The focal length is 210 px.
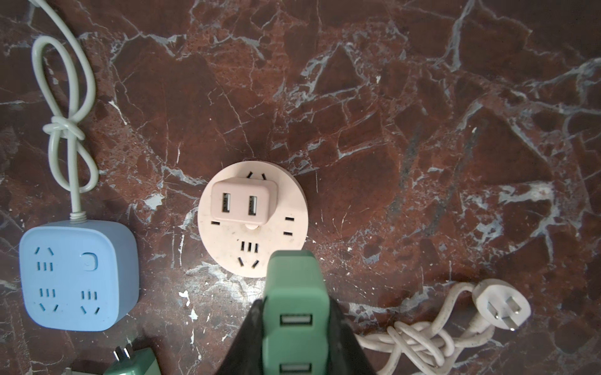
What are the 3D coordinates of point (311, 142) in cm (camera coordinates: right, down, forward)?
(1.8, -4.3, 21.0)

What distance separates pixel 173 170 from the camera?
218mm

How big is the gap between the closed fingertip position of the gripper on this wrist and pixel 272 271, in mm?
18

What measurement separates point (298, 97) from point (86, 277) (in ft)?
0.847

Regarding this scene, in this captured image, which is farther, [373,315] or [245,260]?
[373,315]

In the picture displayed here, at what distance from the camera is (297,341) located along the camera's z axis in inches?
2.81

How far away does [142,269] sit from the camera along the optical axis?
23.0 cm

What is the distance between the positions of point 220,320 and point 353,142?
0.742ft

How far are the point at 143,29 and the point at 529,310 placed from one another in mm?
426

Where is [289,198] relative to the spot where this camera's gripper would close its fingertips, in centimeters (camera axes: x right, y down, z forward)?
(-0.2, -4.2, 9.2)

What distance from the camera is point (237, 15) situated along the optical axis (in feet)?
0.658

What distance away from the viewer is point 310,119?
0.681 ft

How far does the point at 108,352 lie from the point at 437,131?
0.420 metres

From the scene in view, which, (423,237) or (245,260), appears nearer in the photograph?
(245,260)

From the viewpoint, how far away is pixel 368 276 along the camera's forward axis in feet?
0.724

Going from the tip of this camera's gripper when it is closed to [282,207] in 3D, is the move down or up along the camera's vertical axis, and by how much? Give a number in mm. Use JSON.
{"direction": "up", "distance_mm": 35}

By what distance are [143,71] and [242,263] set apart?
7.95 inches

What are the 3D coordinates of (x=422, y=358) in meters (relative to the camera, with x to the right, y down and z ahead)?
(0.117, 0.142, 0.189)

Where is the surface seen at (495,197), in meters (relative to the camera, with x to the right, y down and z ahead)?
(0.199, 0.008, 0.207)

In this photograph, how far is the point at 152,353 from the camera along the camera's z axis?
235 mm

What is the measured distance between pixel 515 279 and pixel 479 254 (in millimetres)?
44

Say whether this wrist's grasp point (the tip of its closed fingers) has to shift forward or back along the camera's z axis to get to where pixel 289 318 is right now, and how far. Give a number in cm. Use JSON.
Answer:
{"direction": "back", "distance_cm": 1.7}

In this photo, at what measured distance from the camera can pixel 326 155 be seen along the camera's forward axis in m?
0.210

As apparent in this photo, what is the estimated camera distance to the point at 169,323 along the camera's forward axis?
0.771 feet
